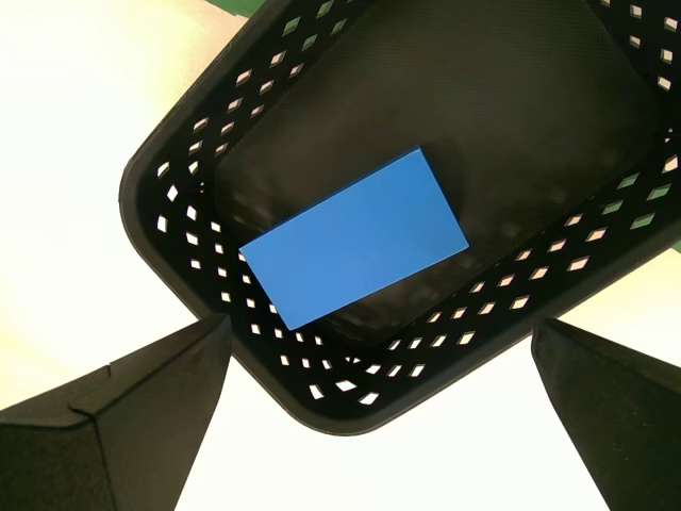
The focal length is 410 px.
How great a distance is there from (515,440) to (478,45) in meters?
0.258

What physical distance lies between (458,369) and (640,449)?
4.57 inches

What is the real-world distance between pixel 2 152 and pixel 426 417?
0.339m

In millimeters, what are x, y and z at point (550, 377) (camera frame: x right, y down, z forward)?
(48, 28, 97)

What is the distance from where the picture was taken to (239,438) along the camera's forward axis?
324mm

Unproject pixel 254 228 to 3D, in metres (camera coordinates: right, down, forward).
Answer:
(-0.058, -0.018, 0.260)

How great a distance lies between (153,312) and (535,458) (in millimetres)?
290

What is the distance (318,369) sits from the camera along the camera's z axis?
0.236 m

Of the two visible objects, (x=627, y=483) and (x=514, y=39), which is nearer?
(x=627, y=483)

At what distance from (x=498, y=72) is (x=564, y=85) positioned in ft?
0.114

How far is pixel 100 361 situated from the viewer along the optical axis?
1.004 ft

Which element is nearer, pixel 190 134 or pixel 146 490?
pixel 146 490

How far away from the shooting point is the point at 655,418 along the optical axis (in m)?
0.069

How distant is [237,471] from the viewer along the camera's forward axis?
13.07 inches

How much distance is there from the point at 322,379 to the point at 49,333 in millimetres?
223

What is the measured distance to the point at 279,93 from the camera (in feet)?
0.731

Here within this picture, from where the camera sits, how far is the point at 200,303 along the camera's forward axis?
0.622ft

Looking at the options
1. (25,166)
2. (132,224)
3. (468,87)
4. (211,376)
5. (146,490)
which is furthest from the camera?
(25,166)

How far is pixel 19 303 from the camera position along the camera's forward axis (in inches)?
11.90

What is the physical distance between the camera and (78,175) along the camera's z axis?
265 millimetres

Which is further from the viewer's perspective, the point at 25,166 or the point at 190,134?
the point at 25,166

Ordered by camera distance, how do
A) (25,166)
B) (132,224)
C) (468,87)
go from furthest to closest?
(25,166), (468,87), (132,224)

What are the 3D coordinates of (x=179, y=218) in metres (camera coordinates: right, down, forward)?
(-0.087, -0.020, 0.212)
